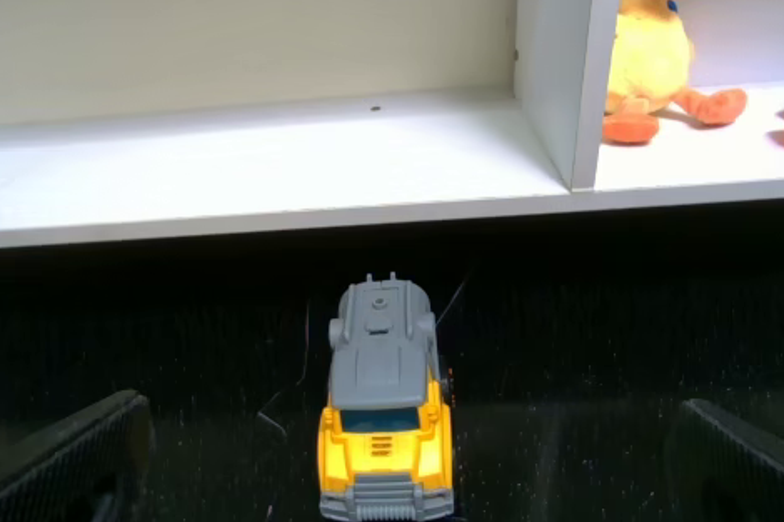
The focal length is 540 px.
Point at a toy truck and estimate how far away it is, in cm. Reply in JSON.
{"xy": [386, 414], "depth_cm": 21.7}
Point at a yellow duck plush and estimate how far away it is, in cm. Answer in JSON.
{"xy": [653, 47], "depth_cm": 32.9}
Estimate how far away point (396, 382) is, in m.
0.218
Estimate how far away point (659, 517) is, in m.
0.233
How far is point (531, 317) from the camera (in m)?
0.353
